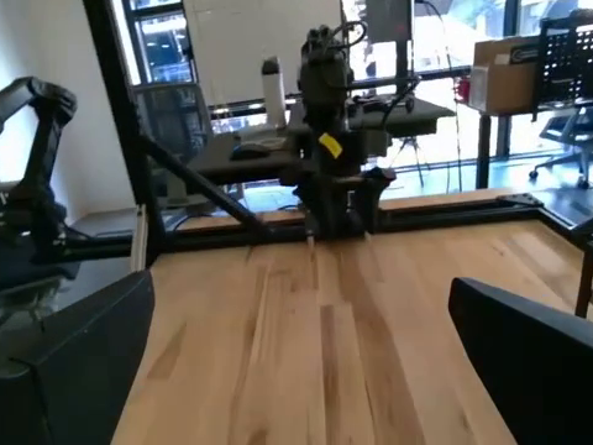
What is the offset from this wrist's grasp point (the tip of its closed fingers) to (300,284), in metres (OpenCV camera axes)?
(0.002, 0.079, 0.526)

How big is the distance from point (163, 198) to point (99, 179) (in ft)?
10.14

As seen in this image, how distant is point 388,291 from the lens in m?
0.59

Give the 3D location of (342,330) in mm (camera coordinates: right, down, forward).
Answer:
(59, 139, 521)

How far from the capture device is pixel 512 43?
8.138 ft

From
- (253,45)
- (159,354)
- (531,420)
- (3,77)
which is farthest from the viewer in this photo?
(253,45)

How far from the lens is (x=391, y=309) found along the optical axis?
0.55 m

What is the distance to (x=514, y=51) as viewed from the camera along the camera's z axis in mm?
2478

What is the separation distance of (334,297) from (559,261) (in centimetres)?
34.0

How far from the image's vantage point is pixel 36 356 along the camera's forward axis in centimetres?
6.0

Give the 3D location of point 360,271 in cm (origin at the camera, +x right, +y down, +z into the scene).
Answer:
(10.1, 7.8, 65.3)

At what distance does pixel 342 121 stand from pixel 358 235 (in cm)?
27.2

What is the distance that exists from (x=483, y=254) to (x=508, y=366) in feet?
2.06

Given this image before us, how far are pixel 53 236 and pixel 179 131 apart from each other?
245.9 cm

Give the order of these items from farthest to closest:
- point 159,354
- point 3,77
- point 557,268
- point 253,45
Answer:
point 253,45 > point 3,77 > point 557,268 > point 159,354

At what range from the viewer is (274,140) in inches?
55.39

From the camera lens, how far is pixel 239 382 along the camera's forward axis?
452 millimetres

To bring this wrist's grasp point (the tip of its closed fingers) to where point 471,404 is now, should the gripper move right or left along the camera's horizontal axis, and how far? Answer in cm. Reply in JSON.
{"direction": "right", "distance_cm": 16.5}

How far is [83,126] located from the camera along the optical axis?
3351mm

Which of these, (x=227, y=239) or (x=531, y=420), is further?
(x=227, y=239)

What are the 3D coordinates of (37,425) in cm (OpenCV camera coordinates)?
(-4.0, 3.2, 6.0)

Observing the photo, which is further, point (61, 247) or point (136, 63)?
point (136, 63)

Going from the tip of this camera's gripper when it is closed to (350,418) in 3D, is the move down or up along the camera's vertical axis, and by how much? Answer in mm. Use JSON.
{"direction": "down", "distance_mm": 173}

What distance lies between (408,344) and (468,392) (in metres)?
0.09

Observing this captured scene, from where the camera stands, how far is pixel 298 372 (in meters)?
0.46

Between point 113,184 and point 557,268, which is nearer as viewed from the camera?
point 557,268

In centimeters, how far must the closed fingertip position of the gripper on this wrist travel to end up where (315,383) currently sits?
36.7
